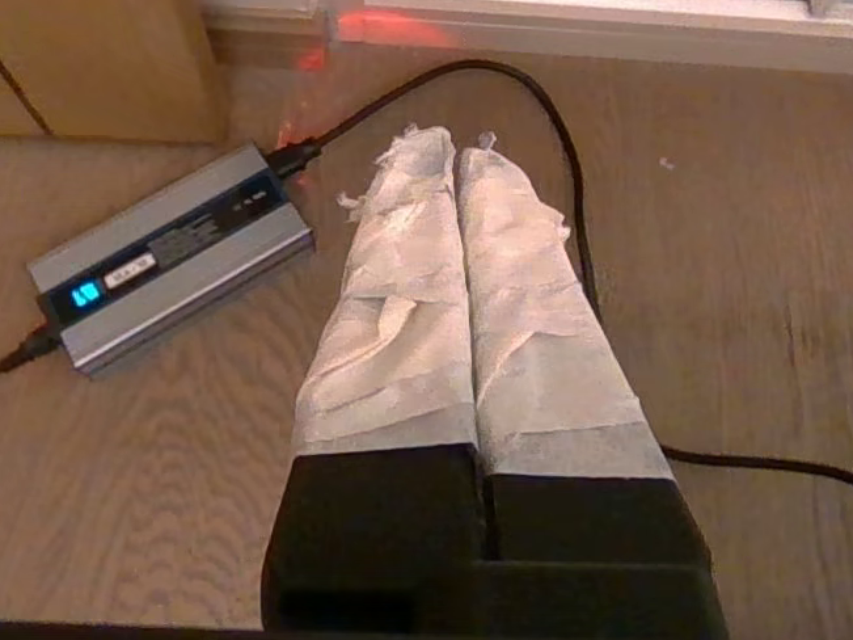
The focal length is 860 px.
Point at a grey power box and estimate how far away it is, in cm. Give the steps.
Position in the image: (215, 230)
Edge pixels: (50, 324), (284, 195)
Size in pixels = sqrt((284 - 50)^2 + (324 - 195)^2) = 267 px
True size: about 21.4 cm
Distance = focal length * true size / size in pixels = 860 * 21.4 / 267 = 68.9 cm
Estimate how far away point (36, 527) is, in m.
0.67
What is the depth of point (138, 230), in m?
0.71
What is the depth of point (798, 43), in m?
0.80
